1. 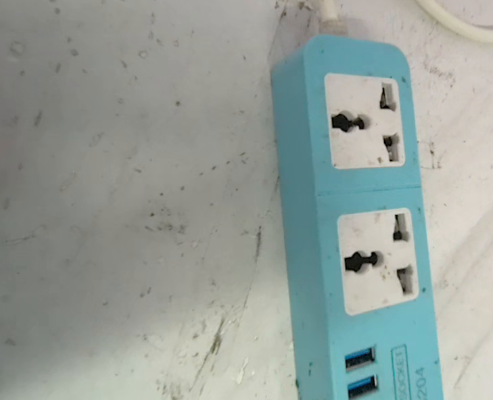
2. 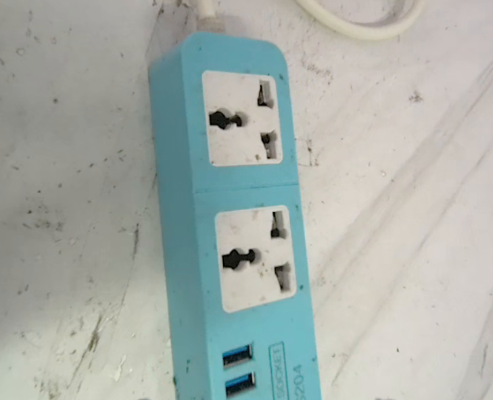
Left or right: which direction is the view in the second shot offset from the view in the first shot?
right
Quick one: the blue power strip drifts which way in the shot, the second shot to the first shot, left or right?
right
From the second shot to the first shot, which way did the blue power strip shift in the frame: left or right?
right
